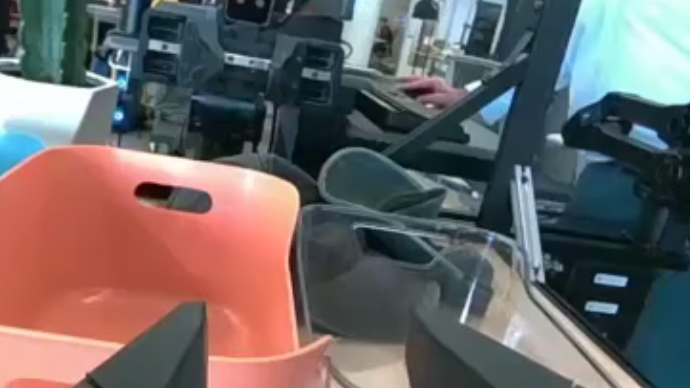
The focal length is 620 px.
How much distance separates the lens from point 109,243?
467 mm

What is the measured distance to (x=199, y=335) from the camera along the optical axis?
3.57 inches

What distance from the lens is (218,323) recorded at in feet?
1.436

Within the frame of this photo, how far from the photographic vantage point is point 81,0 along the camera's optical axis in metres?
0.600

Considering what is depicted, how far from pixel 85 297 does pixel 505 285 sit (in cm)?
30.9

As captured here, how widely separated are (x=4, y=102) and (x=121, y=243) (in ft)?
0.750

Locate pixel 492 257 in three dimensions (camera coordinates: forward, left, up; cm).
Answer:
(48.5, -10.9, -4.8)

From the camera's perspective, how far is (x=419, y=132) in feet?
2.742

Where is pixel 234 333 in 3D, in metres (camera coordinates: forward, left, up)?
(0.417, 0.077, -0.096)

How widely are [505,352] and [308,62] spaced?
1.731ft

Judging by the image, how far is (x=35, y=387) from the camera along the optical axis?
21.9cm

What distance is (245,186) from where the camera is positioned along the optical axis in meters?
0.463

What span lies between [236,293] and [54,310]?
132 millimetres

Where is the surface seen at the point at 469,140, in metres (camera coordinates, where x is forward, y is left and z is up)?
(0.902, -0.169, 0.074)

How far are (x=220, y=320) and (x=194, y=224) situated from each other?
0.255ft

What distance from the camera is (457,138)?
887mm

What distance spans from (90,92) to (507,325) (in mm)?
438

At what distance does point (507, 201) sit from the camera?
2.592 ft
